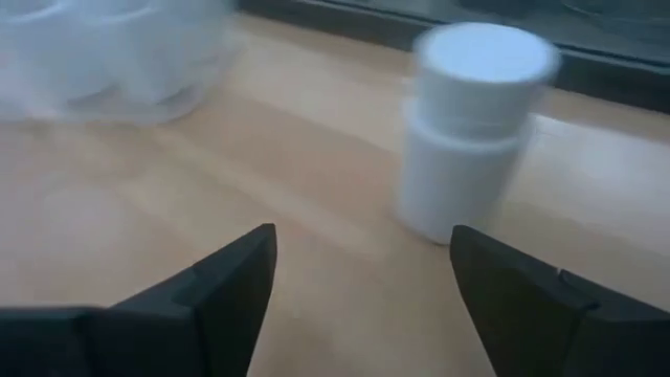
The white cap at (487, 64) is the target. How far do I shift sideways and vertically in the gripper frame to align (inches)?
Shift 1.3 in to the right and 2.2 in up.
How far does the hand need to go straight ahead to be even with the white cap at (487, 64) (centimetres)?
About 0.6 cm.
